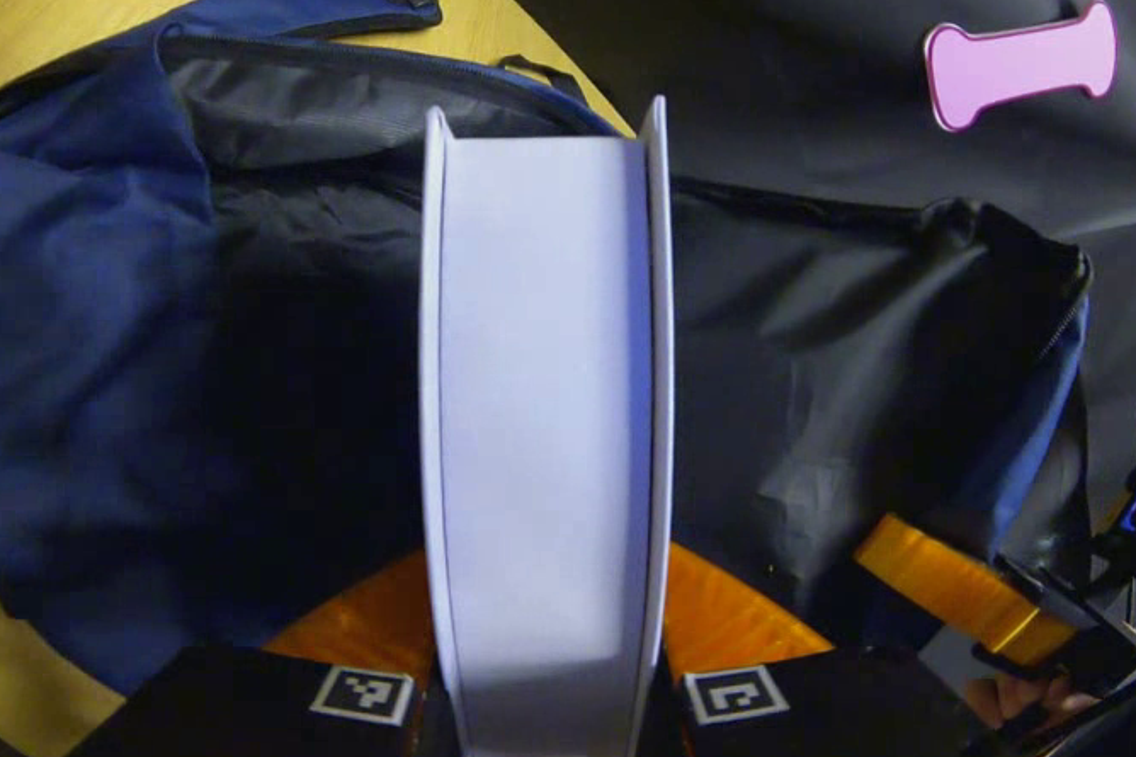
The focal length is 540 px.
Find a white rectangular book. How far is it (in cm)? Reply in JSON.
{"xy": [546, 443], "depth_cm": 8.8}
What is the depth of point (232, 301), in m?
0.15
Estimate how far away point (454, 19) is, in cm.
33.2
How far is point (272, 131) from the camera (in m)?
0.15
